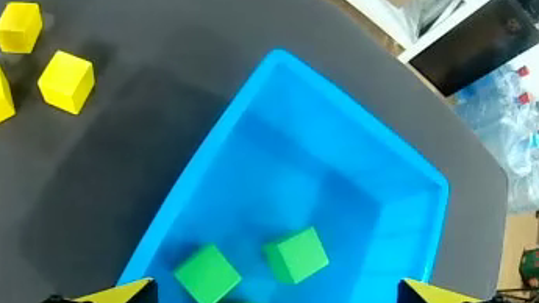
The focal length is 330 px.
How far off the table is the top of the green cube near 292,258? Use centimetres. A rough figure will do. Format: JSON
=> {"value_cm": 4}
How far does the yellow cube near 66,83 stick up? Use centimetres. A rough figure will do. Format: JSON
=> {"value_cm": 3}
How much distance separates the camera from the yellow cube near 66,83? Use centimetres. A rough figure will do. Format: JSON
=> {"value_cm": 18}
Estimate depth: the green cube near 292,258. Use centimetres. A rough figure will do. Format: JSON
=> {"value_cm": 20}
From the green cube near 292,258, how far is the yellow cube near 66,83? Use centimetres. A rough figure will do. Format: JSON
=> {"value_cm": 19}
